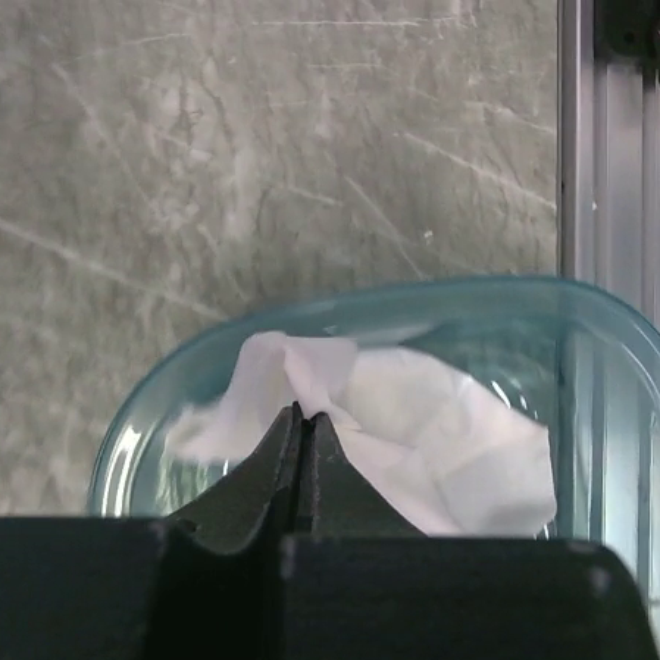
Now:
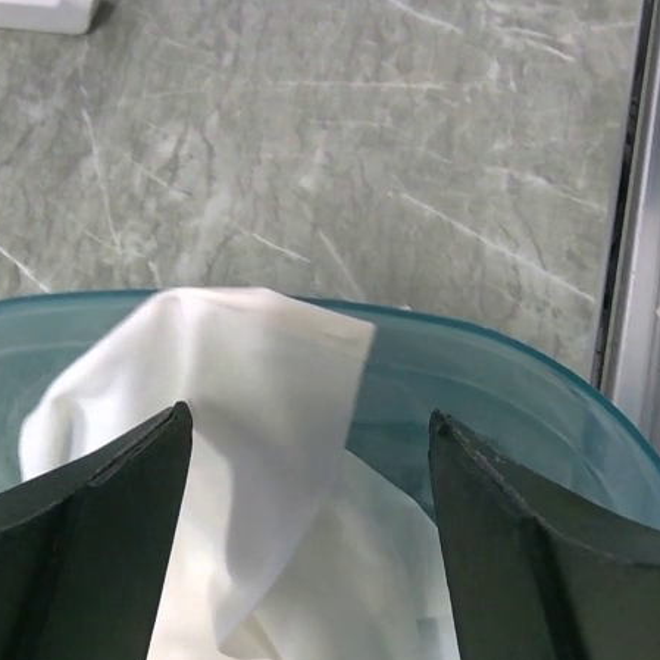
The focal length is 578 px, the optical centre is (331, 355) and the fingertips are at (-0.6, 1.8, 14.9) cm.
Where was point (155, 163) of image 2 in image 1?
[164, 123]
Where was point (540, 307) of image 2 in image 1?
[522, 218]
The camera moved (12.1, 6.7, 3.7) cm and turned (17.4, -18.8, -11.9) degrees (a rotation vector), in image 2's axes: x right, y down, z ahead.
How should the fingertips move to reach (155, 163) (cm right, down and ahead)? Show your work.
In image 1: (164, 123)
Lens distortion: small
Without the rotation = (164, 123) rotated by (-17.4, 18.8, 11.9) degrees = (392, 306)
Shift in x = 392 - 155 = 237 px
Pixels from centre = 392 - 331 = 61 px
Depth = (focal length * move right - pixels from centre * move ahead) / shift = (578 * 12.1 - 61 * 3.7) / 237 = (6993.8 - 225.7) / 237 = 6768.1 / 237 = 28.6 cm
Right of the camera = (x - centre x) * depth / focal length = (155 - 331) * 28.6 / 578 = -8.7 cm
Down from the camera = (y - centre y) * depth / focal length = (163 - 355) * 28.6 / 578 = -9.5 cm
Offset = (right, down, depth) - fingertips = (-8.7, -9.5, 28.6) - (-0.6, 1.8, 14.9) = (-8.1, -11.3, 13.7) cm
Between the fingers? no
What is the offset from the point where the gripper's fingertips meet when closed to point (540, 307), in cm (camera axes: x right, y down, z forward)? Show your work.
In image 1: (522, 218)
Lens distortion: small
Without the rotation = (522, 218) rotated by (-17.4, 18.8, 11.9) degrees = (773, 459)
Shift in x = 773 - 540 = 233 px
Pixels from centre = 773 - 331 = 442 px
Depth = (focal length * move right - pixels from centre * move ahead) / shift = (578 * 12.1 - 442 * 3.7) / 233 = (6993.8 - 1635.4) / 233 = 5358.4 / 233 = 23.0 cm
Right of the camera = (x - centre x) * depth / focal length = (540 - 331) * 23.0 / 578 = 8.3 cm
Down from the camera = (y - centre y) * depth / focal length = (307 - 355) * 23.0 / 578 = -1.9 cm
Offset = (right, down, depth) - fingertips = (8.3, -1.9, 23.0) - (-0.6, 1.8, 14.9) = (8.9, -3.7, 8.1) cm
Between the fingers? no
